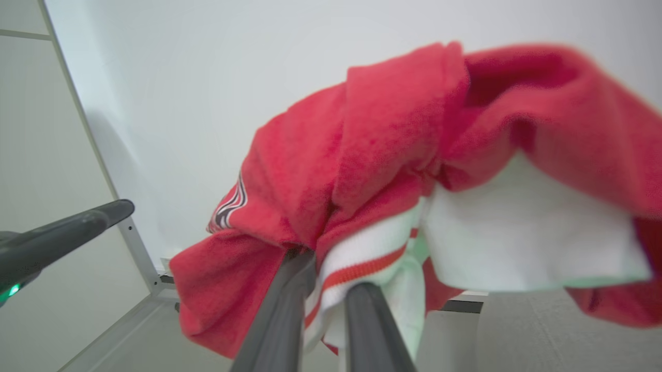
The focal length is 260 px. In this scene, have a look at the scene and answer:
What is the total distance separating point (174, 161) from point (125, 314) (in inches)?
20.57

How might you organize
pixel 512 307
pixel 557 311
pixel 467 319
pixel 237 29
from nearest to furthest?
pixel 557 311, pixel 512 307, pixel 237 29, pixel 467 319

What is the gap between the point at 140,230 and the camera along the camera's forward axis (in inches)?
39.47

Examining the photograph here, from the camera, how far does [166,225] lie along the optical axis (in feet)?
3.102

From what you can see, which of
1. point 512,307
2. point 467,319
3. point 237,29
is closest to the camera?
point 512,307

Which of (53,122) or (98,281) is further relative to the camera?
(98,281)

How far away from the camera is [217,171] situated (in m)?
0.779

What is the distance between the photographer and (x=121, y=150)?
2.844ft

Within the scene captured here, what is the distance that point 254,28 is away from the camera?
0.586m

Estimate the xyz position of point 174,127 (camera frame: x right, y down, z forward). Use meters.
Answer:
(-0.476, -0.243, 0.763)

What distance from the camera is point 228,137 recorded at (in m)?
0.722

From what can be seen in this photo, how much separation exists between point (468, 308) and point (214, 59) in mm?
963

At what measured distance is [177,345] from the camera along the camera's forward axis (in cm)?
76.2

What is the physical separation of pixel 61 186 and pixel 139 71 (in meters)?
0.388

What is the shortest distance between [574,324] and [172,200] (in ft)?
3.433

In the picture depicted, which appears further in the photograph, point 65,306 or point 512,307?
point 65,306

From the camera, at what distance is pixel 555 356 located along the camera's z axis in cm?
25.9

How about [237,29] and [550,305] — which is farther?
[237,29]

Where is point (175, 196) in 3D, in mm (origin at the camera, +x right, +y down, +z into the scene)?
(-541, -37, 874)

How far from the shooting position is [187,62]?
26.35 inches

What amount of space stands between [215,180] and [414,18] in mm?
676

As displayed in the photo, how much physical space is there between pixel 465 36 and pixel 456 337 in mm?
701

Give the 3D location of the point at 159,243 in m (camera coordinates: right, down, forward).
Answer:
(-0.683, 0.147, 1.000)
